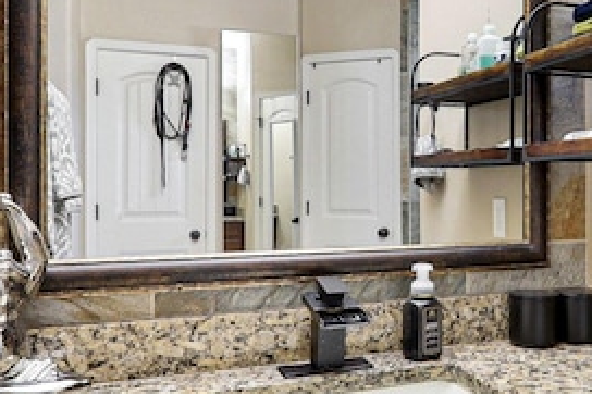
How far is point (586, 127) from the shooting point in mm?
1562

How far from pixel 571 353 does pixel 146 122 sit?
1012mm

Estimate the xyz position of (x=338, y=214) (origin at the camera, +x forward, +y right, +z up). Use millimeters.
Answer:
(1493, 101, -38)

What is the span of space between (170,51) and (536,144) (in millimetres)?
782

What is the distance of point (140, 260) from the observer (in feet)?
4.57

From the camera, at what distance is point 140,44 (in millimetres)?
1411

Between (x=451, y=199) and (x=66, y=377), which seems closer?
(x=66, y=377)

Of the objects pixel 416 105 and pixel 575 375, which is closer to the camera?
pixel 575 375

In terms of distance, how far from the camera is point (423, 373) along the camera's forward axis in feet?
4.43

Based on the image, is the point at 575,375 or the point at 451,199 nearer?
the point at 575,375

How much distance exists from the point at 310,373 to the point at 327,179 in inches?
16.2

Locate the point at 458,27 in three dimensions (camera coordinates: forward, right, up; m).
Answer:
(1.58, 0.39, 0.41)

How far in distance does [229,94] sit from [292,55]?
0.16 metres

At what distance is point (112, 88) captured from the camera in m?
1.41

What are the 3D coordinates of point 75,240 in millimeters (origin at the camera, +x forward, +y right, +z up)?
(1380, -397, -80)

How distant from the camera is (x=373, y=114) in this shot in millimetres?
1514

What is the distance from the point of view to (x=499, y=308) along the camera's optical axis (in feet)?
5.04

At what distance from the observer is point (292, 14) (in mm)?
1469

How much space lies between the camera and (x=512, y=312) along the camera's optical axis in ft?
4.87

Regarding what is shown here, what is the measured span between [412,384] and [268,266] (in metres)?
0.38

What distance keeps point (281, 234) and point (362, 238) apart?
7.1 inches
